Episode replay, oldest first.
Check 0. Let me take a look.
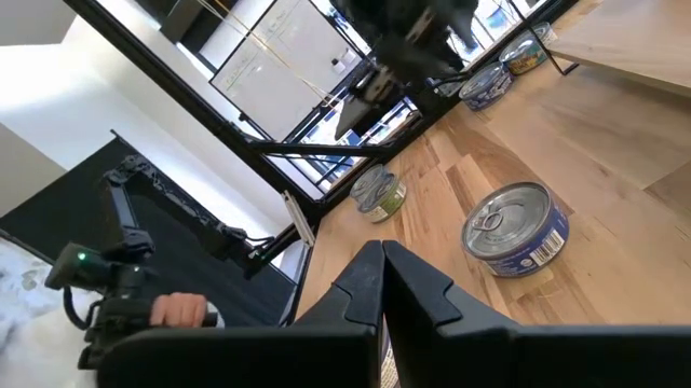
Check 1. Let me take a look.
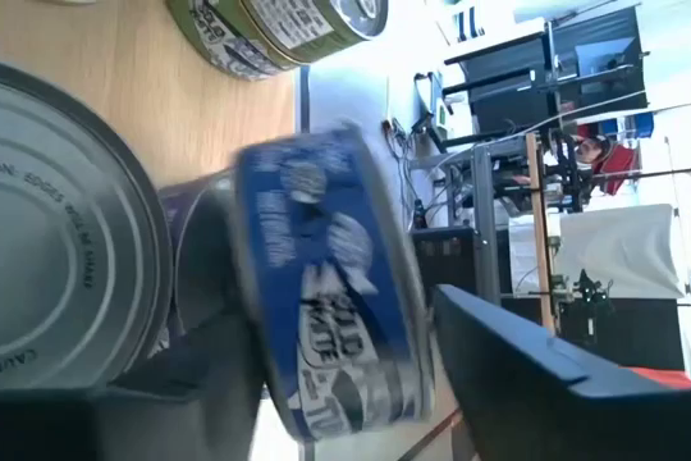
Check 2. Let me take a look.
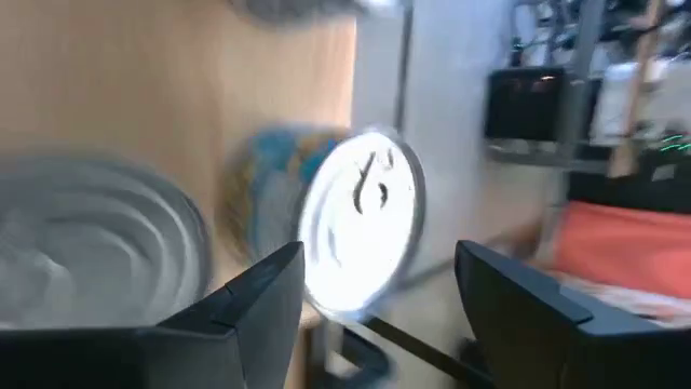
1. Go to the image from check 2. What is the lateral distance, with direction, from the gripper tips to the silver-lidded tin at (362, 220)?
left: 0.007 m
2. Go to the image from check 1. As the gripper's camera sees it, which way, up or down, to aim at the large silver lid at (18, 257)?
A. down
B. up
B
